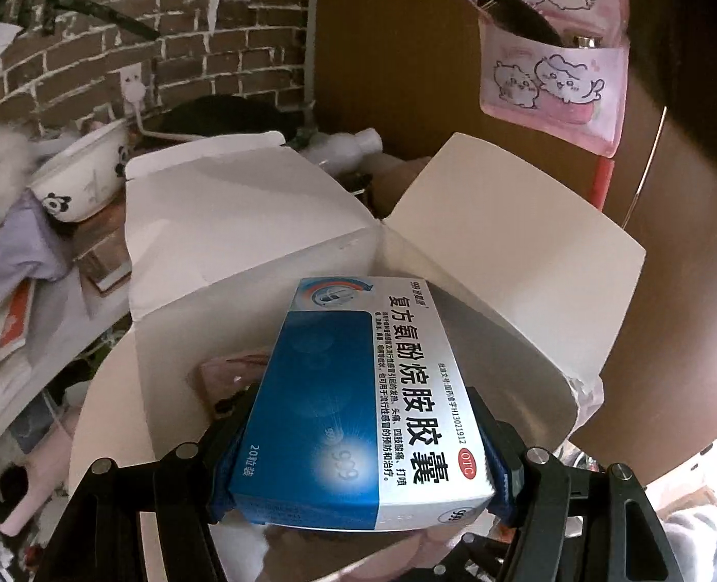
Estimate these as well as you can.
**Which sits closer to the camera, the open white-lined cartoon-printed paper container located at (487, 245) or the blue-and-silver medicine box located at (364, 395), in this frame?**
the blue-and-silver medicine box

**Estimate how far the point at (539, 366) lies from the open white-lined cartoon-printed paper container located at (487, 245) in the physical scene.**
about 6.6 centimeters

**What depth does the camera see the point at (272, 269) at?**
about 16.1 centimeters

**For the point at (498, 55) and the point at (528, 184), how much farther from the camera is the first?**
about 12.2 centimeters

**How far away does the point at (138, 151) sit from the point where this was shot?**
about 30.2 centimeters

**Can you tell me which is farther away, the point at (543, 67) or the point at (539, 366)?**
the point at (543, 67)

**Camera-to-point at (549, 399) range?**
about 12.2 centimeters

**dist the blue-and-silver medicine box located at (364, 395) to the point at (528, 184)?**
about 13.1 centimeters

